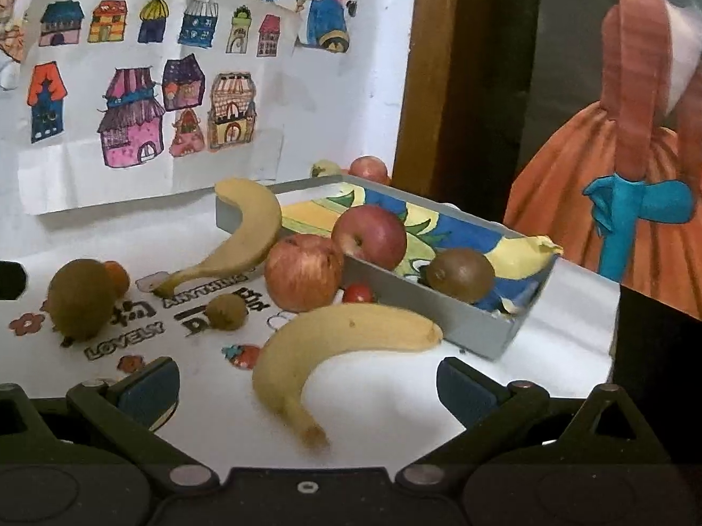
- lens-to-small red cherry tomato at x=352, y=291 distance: 32.5 cm
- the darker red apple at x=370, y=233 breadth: 6.8 cm
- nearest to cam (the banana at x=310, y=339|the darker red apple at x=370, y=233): the banana
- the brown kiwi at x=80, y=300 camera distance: 24.0 cm
